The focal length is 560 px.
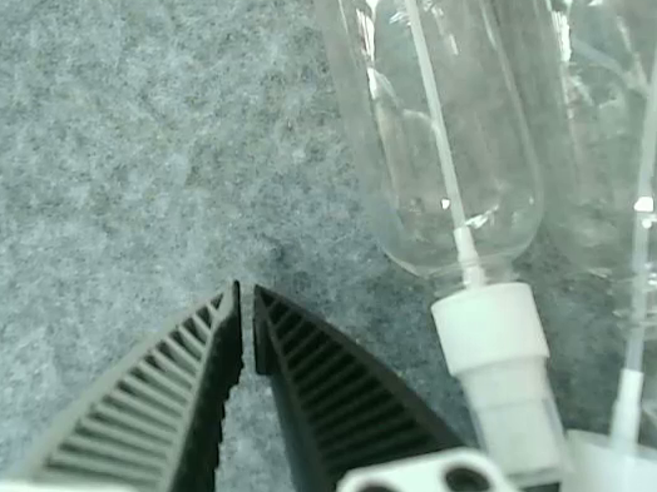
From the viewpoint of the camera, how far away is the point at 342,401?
9.6cm

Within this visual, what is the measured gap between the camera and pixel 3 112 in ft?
0.544

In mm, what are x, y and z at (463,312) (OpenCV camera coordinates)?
(30, 15, 126)

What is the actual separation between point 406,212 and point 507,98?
4.1cm

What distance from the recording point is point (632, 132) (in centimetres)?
14.7

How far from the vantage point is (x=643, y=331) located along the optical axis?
5.63 inches

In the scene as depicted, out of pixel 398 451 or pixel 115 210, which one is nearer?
pixel 398 451

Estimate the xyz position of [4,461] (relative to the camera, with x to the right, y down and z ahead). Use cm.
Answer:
(-8.9, 5.9, 15.3)

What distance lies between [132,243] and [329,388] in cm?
8.6

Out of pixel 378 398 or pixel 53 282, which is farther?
pixel 53 282

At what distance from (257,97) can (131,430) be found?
0.103 m

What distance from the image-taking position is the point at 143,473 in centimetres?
8.2

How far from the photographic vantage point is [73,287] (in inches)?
6.23

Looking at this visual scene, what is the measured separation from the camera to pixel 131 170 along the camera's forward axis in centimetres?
16.1

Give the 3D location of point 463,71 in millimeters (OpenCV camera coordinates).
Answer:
(36, -46, 152)

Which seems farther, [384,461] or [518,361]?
[518,361]

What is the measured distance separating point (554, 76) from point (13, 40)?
157mm

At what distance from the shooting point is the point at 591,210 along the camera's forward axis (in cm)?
14.7

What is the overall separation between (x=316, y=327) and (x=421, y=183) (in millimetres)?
53

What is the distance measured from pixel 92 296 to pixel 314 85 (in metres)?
0.087

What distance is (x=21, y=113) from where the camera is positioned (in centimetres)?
16.5
